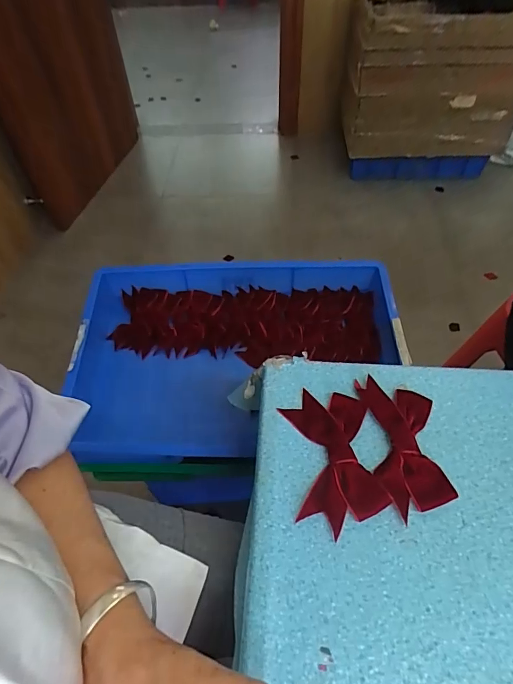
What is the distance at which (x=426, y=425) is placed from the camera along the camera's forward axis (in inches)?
16.85

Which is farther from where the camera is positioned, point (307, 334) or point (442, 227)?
point (442, 227)

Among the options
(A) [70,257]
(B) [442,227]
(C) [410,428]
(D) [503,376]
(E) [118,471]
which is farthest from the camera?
(B) [442,227]

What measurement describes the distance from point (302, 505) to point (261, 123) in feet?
7.643

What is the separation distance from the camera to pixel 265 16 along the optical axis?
91.30 inches

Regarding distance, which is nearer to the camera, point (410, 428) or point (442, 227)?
point (410, 428)

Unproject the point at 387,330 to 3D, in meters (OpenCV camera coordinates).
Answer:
(0.232, -0.021, 0.736)

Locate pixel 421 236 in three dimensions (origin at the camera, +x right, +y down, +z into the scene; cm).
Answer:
(75.3, -48.2, 190.7)

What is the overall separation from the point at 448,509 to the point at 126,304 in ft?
2.215

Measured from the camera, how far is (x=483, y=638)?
324 mm

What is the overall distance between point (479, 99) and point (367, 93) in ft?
1.319

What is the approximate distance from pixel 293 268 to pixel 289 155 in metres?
1.495

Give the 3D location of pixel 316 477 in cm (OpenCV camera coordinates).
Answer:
(5.8, 13.2, 40.0)

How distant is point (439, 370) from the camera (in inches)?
18.55

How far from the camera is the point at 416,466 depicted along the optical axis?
0.396 m

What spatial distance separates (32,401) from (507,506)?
42.9 centimetres

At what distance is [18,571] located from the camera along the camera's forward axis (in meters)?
0.204

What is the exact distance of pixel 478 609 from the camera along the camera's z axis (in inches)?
13.19

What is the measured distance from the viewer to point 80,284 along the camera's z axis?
160.8 cm

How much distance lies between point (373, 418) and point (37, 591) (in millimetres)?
331

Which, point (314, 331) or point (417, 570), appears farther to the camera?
point (314, 331)

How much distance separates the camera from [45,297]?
5.278 ft

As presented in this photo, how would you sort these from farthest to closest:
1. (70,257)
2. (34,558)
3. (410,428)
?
(70,257)
(410,428)
(34,558)
